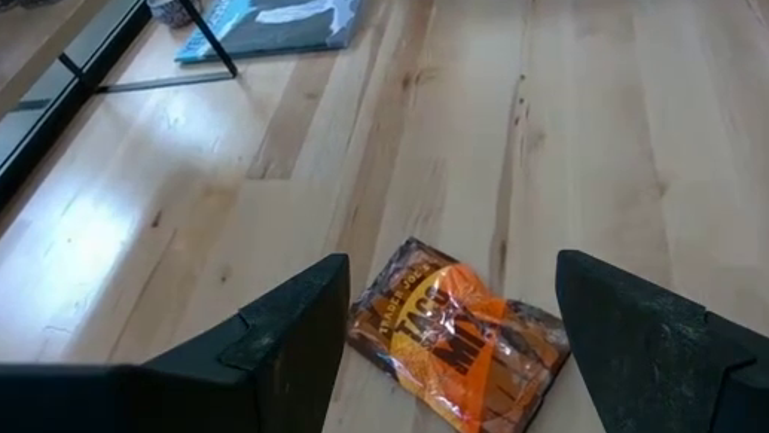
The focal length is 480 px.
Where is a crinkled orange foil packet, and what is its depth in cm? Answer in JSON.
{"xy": [467, 344], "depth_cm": 25.3}
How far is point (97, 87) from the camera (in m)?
0.574
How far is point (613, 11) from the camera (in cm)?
40.7
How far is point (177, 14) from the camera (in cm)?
60.3
